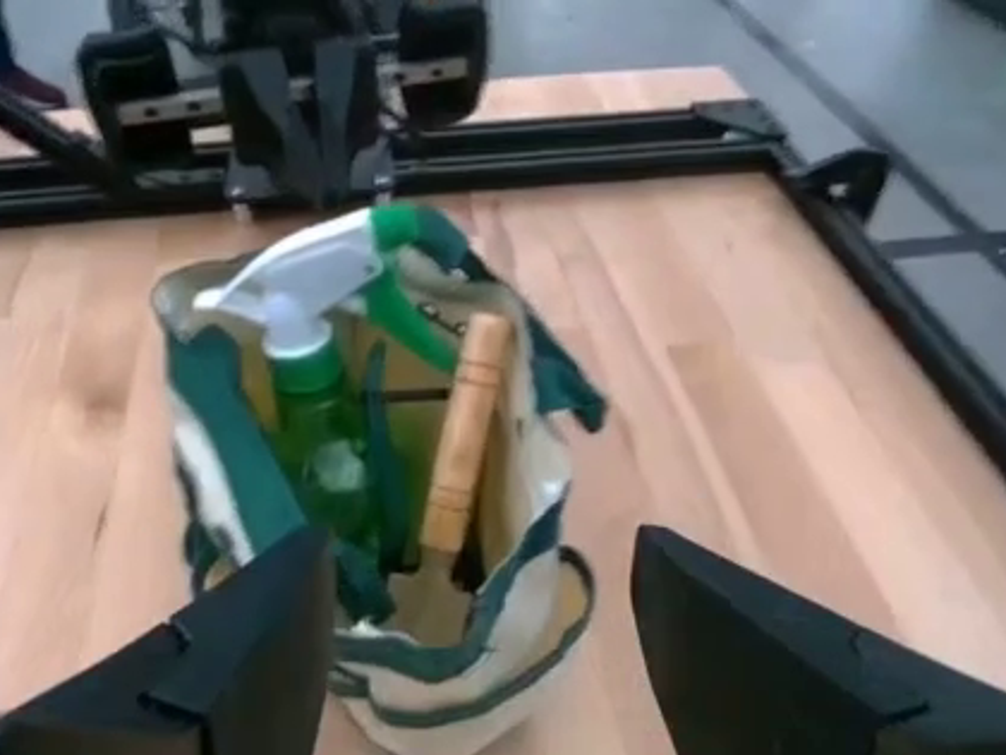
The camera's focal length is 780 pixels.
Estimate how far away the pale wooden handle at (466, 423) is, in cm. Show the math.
Actual size ~ 9.2 cm
Edges: (437, 551), (492, 315)
Size in the image = sqrt((492 - 437)**2 + (551 - 315)**2) = 242 px
Depth = focal length * actual size / size in the image = 780 * 9.2 / 242 = 29.7 cm
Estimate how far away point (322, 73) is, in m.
0.35
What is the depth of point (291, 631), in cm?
7.9
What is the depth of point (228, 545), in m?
0.26
